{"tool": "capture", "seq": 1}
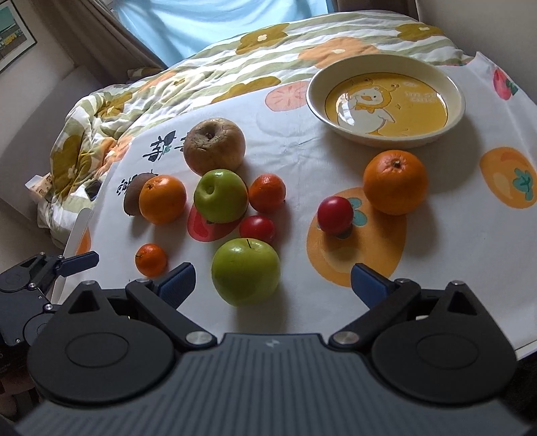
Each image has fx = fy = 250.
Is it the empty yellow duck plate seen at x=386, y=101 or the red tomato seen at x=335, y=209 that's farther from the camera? the empty yellow duck plate
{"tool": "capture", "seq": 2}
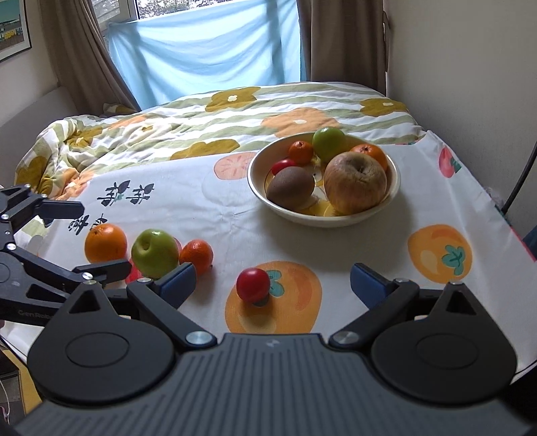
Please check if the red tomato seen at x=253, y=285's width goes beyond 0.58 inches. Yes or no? yes
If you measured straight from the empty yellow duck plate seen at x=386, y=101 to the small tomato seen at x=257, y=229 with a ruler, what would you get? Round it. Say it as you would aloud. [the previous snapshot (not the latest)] nine inches
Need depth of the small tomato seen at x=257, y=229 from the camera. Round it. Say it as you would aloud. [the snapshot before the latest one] nine inches
